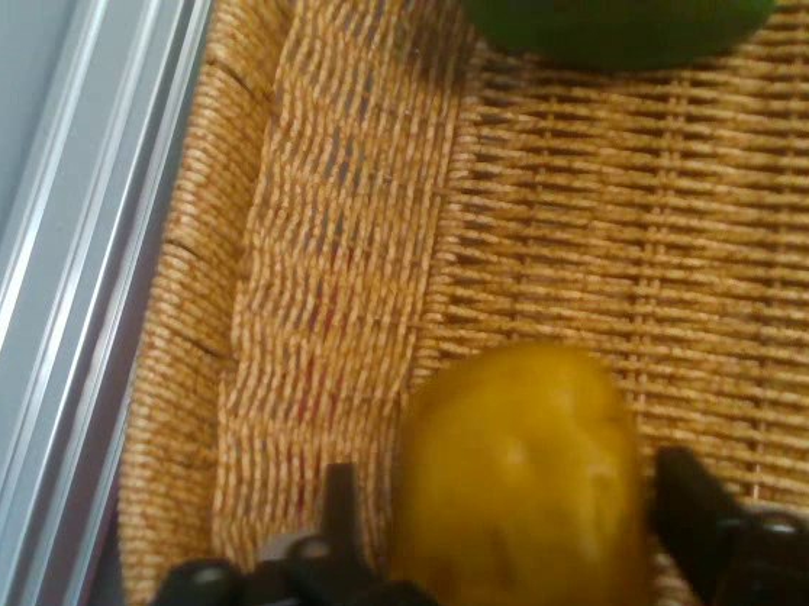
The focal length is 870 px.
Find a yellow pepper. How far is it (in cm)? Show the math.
Position in the image: (519, 487)
Edge pixels: (392, 499), (645, 478)
Apparent span = √((645 - 392)² + (499 - 478)²) = 254 px
Actual span ≈ 5.7 cm
Distance from the camera = focal length · actual span / apparent span = 870 · 5.7 / 254 = 19.5 cm
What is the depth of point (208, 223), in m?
0.22
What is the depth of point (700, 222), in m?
0.23
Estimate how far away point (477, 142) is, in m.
0.26
